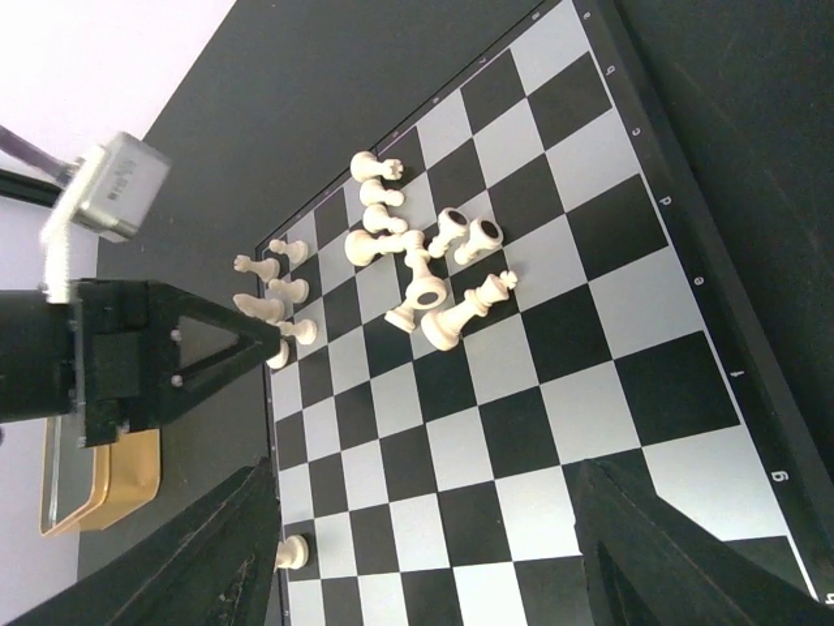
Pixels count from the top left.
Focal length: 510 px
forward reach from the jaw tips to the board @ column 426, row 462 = 11 cm
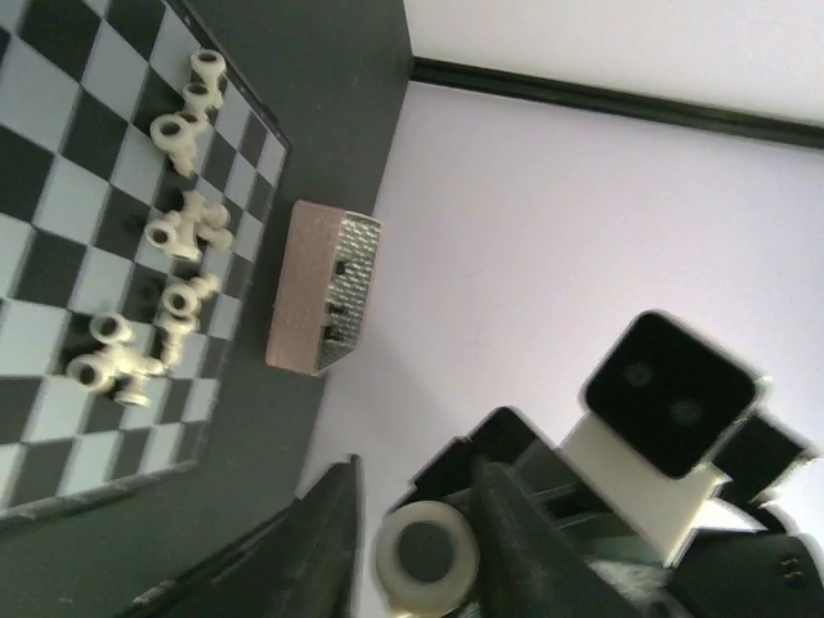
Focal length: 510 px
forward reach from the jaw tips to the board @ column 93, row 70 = 17 cm
